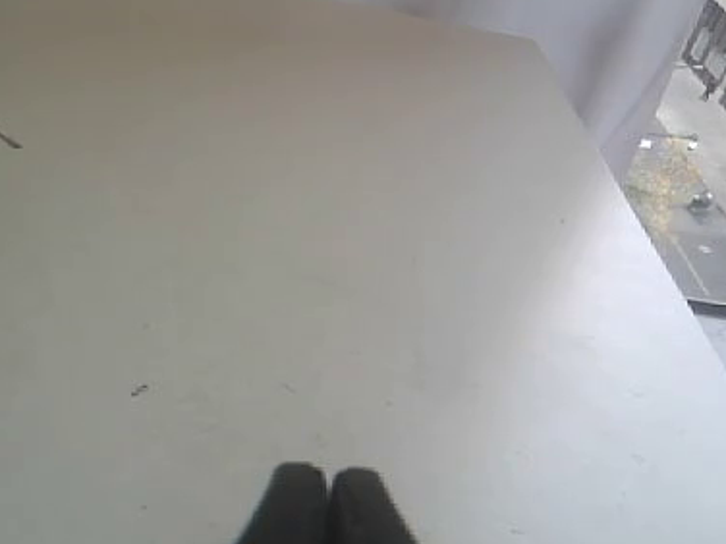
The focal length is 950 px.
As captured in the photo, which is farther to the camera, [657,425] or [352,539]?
[657,425]

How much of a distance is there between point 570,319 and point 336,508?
286 mm

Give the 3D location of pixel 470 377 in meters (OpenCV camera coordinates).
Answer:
(0.037, 0.037, 0.332)

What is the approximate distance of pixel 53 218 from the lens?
358mm

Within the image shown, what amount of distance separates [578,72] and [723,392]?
1.314 ft

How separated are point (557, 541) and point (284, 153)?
231 mm

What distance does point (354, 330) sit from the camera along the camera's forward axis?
0.341 metres

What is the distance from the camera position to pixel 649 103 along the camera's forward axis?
727 mm

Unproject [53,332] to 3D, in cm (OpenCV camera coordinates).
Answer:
(-10.0, 2.0, 30.5)

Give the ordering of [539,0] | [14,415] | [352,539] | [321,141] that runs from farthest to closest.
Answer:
1. [539,0]
2. [321,141]
3. [14,415]
4. [352,539]

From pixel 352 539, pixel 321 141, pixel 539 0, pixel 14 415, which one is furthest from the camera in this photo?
pixel 539 0

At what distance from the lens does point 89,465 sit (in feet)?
0.861

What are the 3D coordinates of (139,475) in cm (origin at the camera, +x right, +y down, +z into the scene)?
(-6.2, 5.7, 26.4)

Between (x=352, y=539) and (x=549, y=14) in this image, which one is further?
(x=549, y=14)

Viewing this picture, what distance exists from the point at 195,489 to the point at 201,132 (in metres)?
0.221

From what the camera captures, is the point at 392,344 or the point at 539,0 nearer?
the point at 392,344

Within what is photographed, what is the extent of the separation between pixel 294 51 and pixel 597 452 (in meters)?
0.321

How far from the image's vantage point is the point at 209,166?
0.417 meters

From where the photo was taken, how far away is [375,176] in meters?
0.441

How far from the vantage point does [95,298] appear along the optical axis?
325 millimetres

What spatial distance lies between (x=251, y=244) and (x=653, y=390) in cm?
16.0

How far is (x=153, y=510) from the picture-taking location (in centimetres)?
25.4

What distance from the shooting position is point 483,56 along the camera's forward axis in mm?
601
